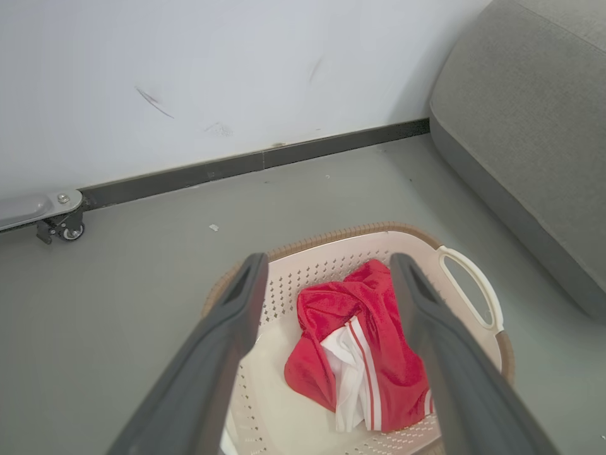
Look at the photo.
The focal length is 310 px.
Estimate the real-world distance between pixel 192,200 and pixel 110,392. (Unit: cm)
roughly 30.7 centimeters
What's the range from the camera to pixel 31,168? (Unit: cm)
roughly 46.3 centimeters
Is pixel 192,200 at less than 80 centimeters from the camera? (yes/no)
yes
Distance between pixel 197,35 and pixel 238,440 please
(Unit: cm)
roughly 45.8 centimeters
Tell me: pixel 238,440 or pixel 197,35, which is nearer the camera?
pixel 238,440
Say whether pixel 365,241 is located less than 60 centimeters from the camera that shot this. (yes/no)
yes
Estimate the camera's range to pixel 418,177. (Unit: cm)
roughly 63.4 centimeters
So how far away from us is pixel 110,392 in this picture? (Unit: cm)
roughly 39.7 centimeters
